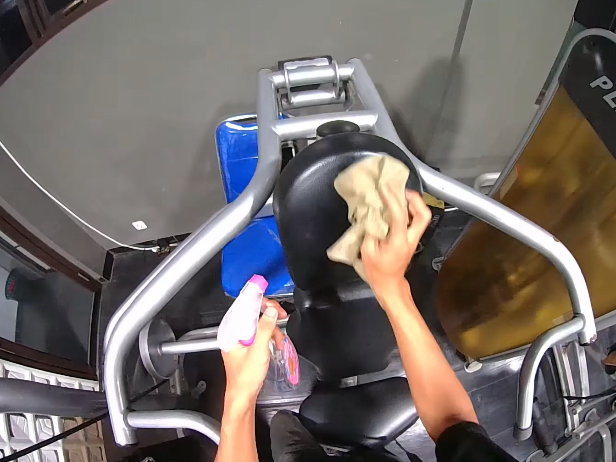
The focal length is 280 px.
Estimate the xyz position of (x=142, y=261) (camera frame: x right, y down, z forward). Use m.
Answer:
(-1.114, 0.183, 1.646)

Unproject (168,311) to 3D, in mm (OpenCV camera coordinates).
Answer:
(-803, 442, 1413)

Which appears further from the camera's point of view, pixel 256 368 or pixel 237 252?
pixel 237 252

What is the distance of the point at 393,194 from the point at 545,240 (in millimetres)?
405

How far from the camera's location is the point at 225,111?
40.39 inches

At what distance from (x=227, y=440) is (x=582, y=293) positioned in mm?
714

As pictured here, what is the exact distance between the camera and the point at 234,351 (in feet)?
0.915

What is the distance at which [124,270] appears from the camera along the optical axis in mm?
1627

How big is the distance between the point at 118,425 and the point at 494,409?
1578 millimetres

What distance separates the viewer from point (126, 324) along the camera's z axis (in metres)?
0.413

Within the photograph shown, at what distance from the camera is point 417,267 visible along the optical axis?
147.6 cm

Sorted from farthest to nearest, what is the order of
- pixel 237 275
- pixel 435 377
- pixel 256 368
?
pixel 237 275 > pixel 435 377 > pixel 256 368

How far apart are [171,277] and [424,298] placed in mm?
1336

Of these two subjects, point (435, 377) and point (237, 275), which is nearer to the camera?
point (435, 377)

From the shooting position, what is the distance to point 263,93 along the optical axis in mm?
627

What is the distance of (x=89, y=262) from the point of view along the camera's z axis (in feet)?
5.340

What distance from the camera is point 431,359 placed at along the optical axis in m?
0.328

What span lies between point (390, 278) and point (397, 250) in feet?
0.153

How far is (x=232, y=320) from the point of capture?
27.6 centimetres

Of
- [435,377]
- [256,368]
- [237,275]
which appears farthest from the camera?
[237,275]

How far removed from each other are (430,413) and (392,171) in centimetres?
33.4

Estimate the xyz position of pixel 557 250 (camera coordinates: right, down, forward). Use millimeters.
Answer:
(519, 27, 414)
